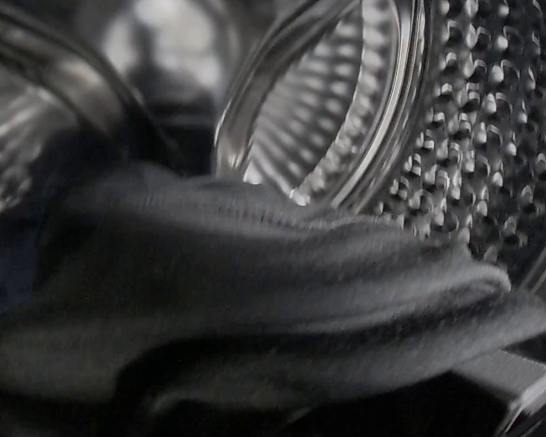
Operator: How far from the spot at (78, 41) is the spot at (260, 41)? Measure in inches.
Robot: 4.2
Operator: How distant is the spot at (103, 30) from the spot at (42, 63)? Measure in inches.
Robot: 1.7
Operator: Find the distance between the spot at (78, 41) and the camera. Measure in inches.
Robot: 4.3
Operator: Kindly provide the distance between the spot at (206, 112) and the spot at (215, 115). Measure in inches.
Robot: 0.2
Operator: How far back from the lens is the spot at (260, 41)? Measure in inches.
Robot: 6.0
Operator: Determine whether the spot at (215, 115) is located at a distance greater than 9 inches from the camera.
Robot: No
